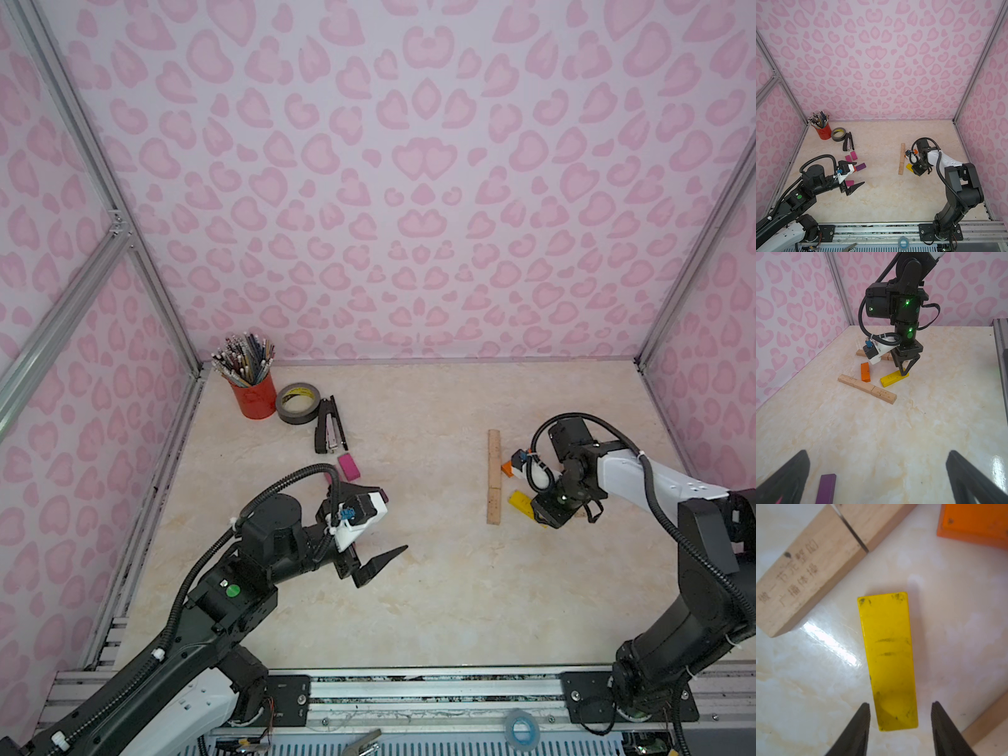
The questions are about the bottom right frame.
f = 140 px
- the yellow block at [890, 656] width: 28 millimeters
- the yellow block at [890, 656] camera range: 86 millimeters
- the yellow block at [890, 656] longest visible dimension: 84 millimeters
